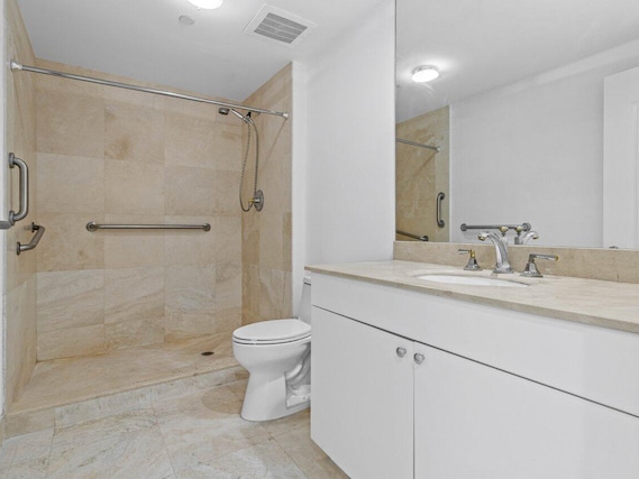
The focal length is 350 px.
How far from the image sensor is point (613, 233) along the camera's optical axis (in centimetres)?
111

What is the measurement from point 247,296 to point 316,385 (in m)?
1.77

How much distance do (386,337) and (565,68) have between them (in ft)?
3.69

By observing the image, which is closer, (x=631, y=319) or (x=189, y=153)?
(x=631, y=319)

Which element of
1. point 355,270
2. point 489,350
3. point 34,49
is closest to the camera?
point 489,350

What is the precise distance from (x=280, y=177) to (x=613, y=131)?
6.36ft

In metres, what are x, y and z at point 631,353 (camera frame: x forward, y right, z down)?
(0.60, 0.53, 0.20)

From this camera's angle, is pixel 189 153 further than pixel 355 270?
Yes

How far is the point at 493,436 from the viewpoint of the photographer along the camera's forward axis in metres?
0.80

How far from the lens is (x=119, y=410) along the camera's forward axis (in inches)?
75.3

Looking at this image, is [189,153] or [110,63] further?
[189,153]

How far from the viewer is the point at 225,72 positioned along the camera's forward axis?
2657 mm

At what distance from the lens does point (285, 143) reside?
255cm

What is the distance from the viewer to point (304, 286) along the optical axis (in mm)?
2219

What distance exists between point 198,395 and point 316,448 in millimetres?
874

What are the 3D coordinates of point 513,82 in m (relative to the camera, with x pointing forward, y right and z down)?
(1.37, 0.76, -0.62)

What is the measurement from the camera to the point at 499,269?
1.29m

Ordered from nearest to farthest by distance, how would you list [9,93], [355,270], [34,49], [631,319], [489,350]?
[631,319] < [489,350] < [355,270] < [9,93] < [34,49]

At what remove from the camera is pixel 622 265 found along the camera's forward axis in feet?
3.53

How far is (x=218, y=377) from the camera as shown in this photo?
2235mm

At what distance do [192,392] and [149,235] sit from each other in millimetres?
1360

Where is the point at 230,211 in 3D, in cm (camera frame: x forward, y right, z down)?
(321, -81, -26)

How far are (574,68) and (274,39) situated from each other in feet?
5.43
